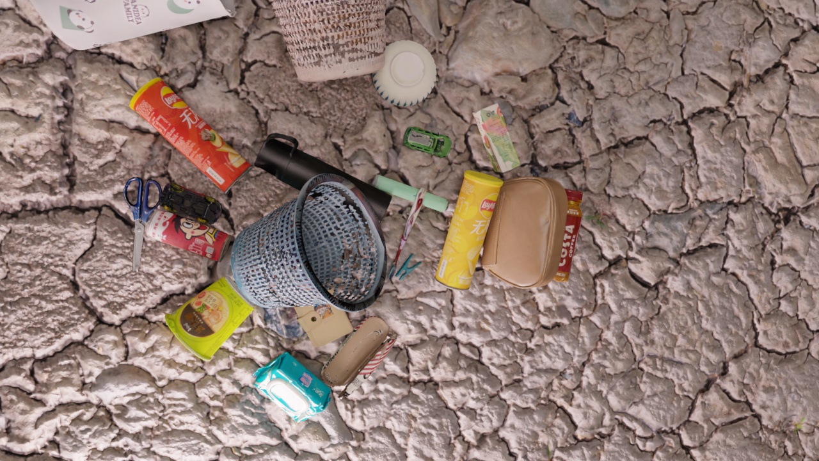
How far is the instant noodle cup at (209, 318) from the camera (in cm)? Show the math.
Edge pixels: (181, 343), (240, 295)
True size across the view ≈ 13.6 cm
Size in the image = √((240 - 181)² + (343 - 295)²) = 76 px
Focal length ≈ 590 px
Depth = focal length × true size / size in the image = 590 × 13.6 / 76 = 105.6 cm
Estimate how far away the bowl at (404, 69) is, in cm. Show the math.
Edge pixels: (404, 40), (404, 107)
True size across the view ≈ 11.9 cm
Size in the image = 107 - 40 = 67 px
Depth = focal length × true size / size in the image = 590 × 11.9 / 67 = 104.8 cm
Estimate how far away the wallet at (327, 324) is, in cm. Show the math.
Edge pixels: (299, 325), (352, 325)
True size across the view ≈ 9.9 cm
Size in the image = 352 - 299 = 53 px
Depth = focal length × true size / size in the image = 590 × 9.9 / 53 = 110.2 cm
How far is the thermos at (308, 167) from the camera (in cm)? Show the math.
Edge pixels: (262, 145), (384, 216)
True size across the view ≈ 25.0 cm
Size in the image = √((384 - 262)² + (216 - 145)²) = 141 px
Depth = focal length × true size / size in the image = 590 × 25.0 / 141 = 104.6 cm
